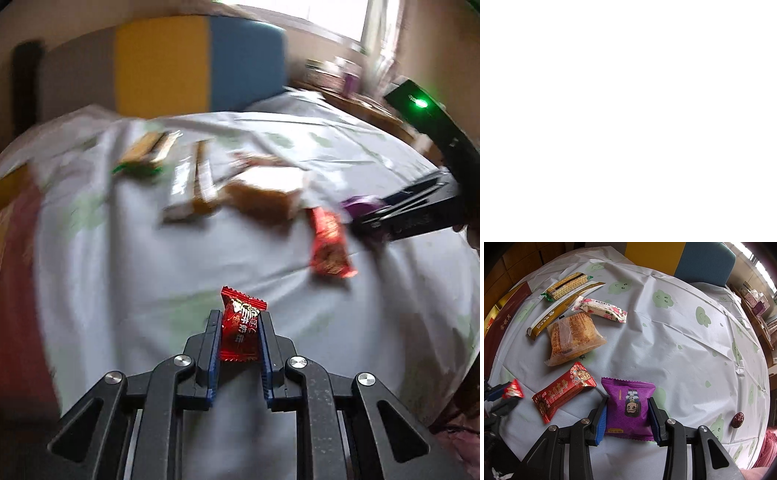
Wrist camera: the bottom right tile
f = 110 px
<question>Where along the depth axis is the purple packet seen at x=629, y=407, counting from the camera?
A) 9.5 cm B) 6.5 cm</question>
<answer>A) 9.5 cm</answer>
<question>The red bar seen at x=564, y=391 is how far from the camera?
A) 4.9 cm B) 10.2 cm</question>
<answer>B) 10.2 cm</answer>
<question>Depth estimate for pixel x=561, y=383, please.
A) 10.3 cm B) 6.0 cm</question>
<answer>A) 10.3 cm</answer>
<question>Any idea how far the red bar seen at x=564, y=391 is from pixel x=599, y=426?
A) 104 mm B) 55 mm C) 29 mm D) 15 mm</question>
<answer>B) 55 mm</answer>
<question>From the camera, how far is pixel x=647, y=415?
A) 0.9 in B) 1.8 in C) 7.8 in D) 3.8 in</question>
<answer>D) 3.8 in</answer>
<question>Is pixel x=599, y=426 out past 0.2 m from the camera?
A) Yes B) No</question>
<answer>B) No</answer>
